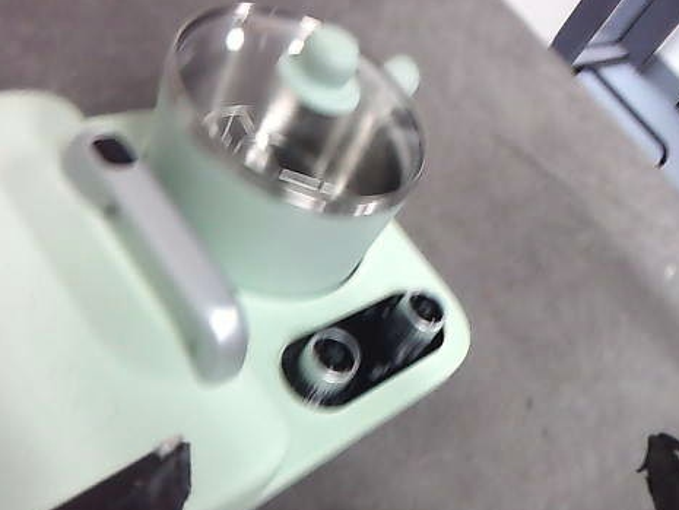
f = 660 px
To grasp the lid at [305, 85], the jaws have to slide left.
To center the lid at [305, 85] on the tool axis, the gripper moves 63 millimeters to the left and 53 millimeters up.
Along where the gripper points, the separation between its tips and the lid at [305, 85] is 281 millimeters.
